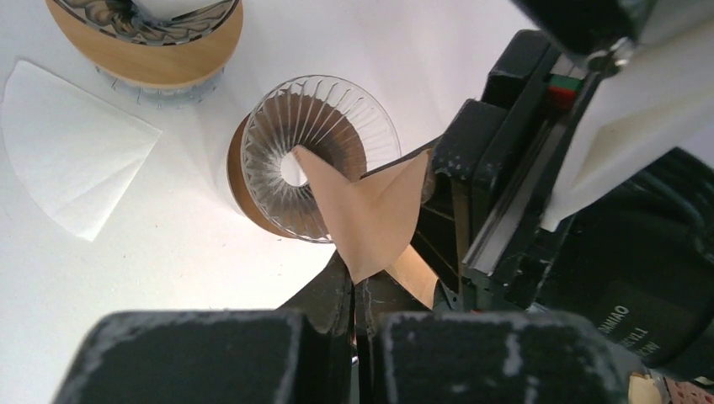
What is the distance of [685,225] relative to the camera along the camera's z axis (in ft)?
0.29

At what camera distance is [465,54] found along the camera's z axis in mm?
499

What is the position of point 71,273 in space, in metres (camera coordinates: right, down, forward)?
(-0.252, 0.062, 0.313)

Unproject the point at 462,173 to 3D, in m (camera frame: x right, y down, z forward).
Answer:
(0.025, -0.007, 0.086)

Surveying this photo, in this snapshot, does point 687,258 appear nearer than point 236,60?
Yes

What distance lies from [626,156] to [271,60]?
0.38m

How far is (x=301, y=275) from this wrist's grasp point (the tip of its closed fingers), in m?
0.27

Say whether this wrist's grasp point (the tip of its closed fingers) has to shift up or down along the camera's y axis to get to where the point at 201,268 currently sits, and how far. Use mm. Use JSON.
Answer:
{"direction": "down", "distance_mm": 47}

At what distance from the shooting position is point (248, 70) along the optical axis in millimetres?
378

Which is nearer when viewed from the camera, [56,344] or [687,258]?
[687,258]

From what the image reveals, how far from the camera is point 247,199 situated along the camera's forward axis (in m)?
0.23

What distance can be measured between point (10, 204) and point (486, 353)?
400 mm

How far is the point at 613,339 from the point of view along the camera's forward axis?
0.326ft

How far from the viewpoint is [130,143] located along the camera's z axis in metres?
0.33

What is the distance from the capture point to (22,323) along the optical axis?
299 millimetres

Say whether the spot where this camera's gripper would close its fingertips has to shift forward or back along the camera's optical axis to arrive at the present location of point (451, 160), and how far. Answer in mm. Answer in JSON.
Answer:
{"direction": "back", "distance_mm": 62}

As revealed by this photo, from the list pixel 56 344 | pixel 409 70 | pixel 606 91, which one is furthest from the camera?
pixel 409 70

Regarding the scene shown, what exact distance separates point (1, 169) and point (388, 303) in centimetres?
37.1

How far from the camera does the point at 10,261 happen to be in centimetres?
29.6

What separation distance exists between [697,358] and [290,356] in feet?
0.36

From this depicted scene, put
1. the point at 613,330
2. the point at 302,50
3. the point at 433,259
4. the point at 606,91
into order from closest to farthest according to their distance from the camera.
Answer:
the point at 606,91
the point at 613,330
the point at 433,259
the point at 302,50

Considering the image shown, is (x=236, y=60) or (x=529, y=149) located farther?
(x=236, y=60)

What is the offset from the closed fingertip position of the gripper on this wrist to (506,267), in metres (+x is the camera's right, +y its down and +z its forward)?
(0.035, -0.003, -0.067)

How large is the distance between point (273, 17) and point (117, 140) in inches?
7.96

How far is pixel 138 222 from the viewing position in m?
0.34

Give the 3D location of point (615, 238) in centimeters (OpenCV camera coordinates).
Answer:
(6.8, 0.9, 9.5)

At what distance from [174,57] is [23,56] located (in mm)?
159
